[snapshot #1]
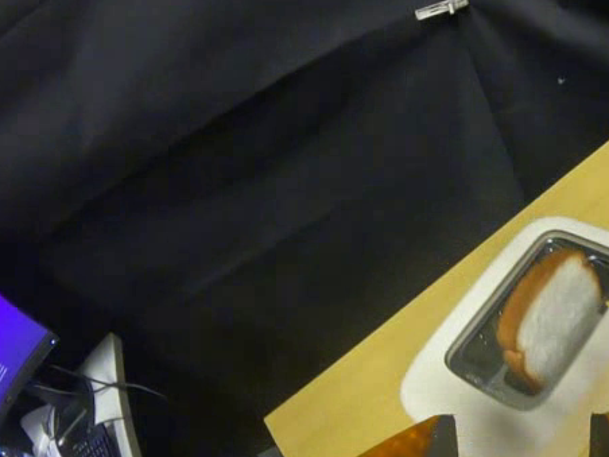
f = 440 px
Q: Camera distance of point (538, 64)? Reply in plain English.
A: The camera is 73.7 cm from point (538, 64).
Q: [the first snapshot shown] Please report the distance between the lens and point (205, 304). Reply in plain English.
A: Close to 95.3 cm.
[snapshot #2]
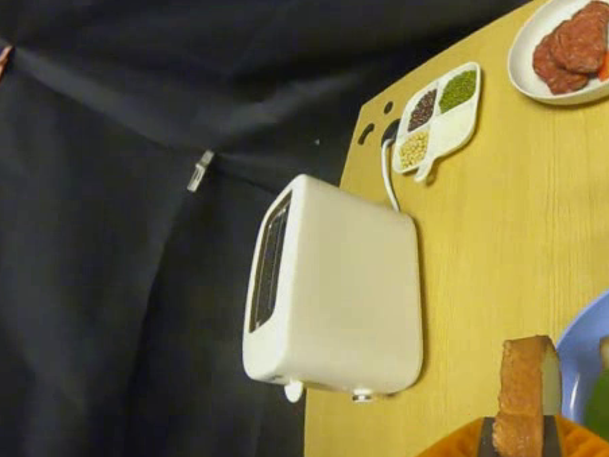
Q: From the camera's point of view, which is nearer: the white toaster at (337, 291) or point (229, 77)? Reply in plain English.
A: The white toaster at (337, 291) is closest.
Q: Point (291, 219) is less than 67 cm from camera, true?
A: Yes.
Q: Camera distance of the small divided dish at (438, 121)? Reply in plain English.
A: Estimated at 54.6 cm.
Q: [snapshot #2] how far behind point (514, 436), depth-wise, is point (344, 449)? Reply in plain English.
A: 40.7 cm.
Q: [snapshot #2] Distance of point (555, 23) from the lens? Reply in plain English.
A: Roughly 40.7 cm from the viewpoint.
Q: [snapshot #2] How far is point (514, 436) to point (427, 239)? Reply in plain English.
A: Just about 39.7 cm.
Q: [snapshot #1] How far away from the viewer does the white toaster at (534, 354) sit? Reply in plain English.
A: About 23.9 cm from the camera.
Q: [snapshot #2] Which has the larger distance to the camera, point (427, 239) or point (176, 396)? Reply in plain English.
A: Point (176, 396) is deeper.
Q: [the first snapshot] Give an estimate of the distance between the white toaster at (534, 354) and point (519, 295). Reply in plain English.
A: About 4.7 cm apart.
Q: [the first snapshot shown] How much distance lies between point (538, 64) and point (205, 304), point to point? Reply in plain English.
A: About 89.3 cm apart.
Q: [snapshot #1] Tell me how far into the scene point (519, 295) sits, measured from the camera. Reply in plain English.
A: About 23.9 cm from the camera.
